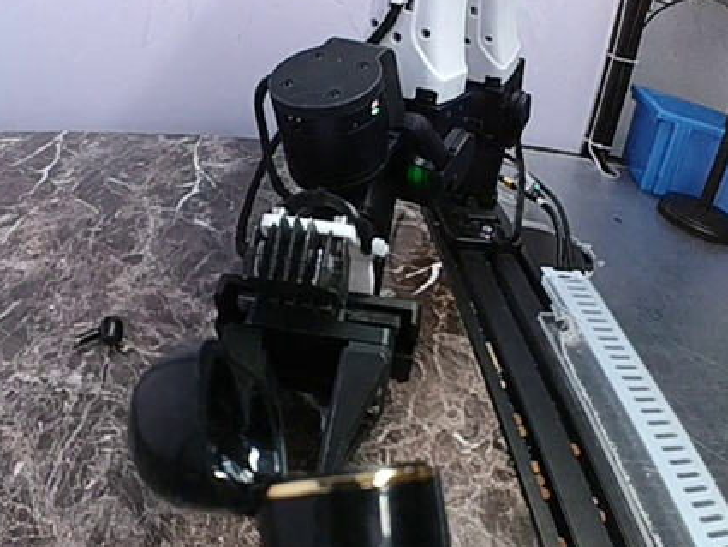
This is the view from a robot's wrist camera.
What's the camera's distance to point column 321, row 268?
Answer:
205 mm
What's the camera's distance to point column 509, row 112?
Answer:
476 mm
What's the camera's distance to point column 7, row 151?
Answer:
576 mm
What's the camera's distance to point column 52, row 47?
Answer:
655 mm
What's the camera's distance to point column 379, row 153?
Answer:
298 mm
